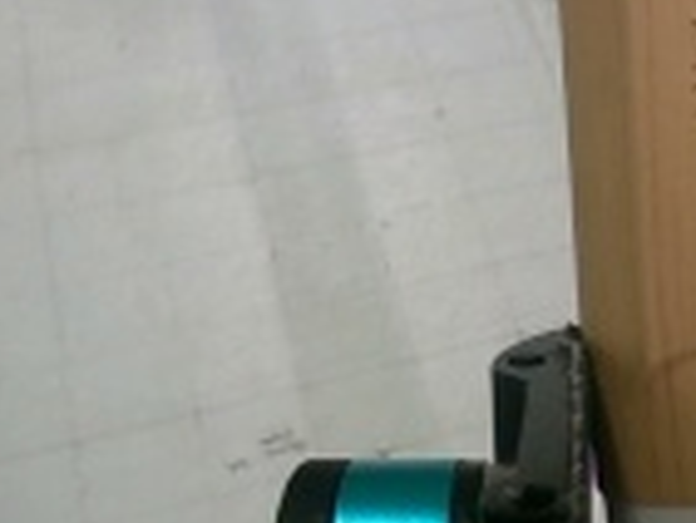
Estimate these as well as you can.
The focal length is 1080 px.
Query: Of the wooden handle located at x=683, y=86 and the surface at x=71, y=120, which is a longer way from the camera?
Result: That would be the surface at x=71, y=120.
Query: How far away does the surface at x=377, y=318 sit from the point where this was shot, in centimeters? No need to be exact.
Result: Its depth is about 24 centimeters.
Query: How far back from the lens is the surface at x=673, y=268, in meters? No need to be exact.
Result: About 0.08 meters from the camera.
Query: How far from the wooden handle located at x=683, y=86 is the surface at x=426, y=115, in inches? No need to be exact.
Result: Roughly 8 inches in a straight line.
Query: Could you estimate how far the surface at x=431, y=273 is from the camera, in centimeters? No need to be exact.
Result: 25 centimeters.
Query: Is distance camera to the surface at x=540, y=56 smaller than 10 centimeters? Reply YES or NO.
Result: NO
